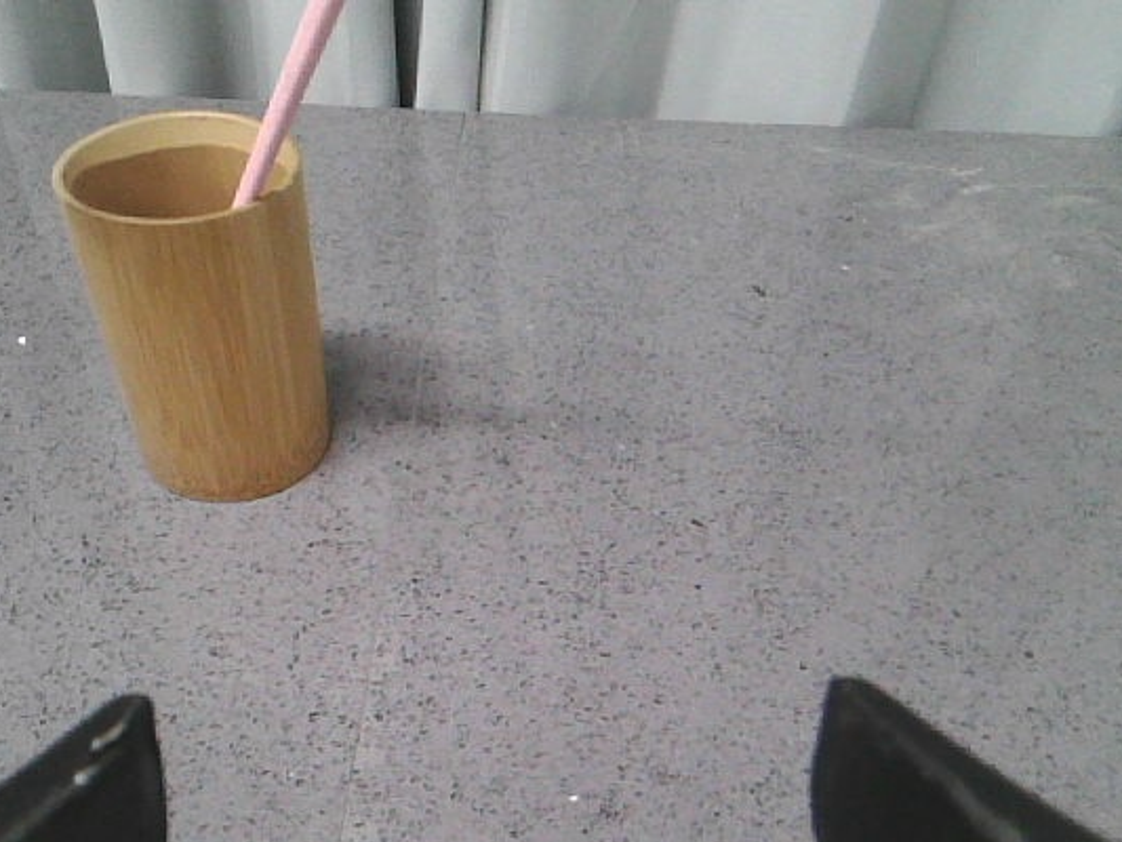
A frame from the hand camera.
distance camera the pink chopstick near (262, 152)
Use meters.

Around 0.325 meters

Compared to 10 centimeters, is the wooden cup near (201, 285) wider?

No

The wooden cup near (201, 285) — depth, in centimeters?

Around 34.3 centimeters

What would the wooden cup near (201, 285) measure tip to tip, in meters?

Around 0.146 meters

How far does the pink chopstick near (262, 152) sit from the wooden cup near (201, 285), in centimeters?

Around 4.9 centimeters

